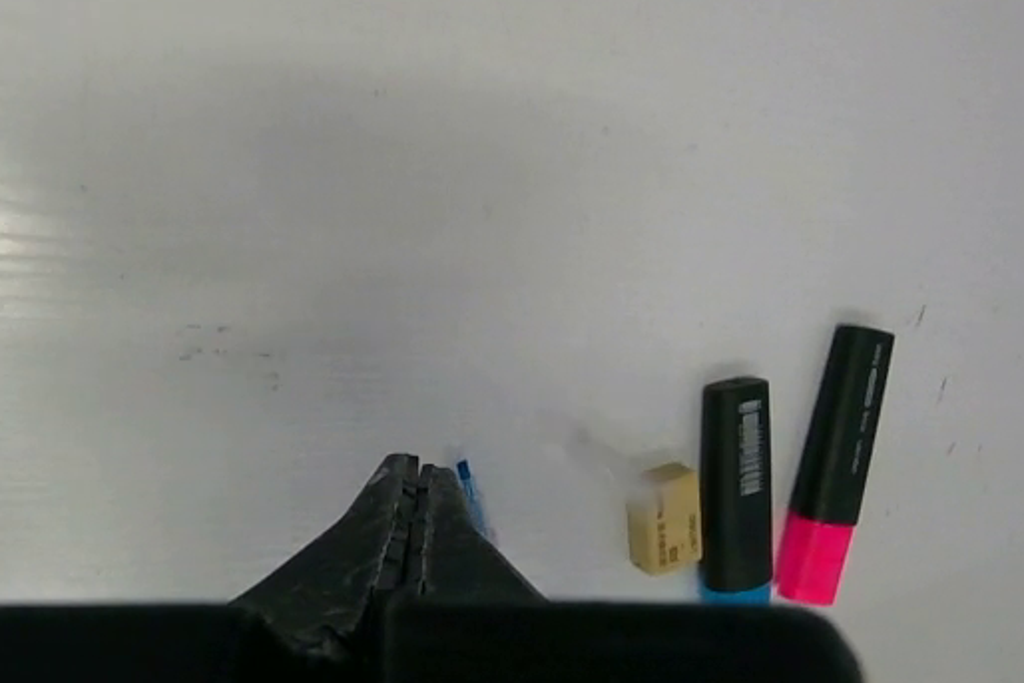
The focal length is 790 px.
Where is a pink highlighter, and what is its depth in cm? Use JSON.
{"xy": [829, 488], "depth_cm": 28.7}
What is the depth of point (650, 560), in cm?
26.0
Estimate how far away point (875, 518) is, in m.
0.321
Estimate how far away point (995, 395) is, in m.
0.338
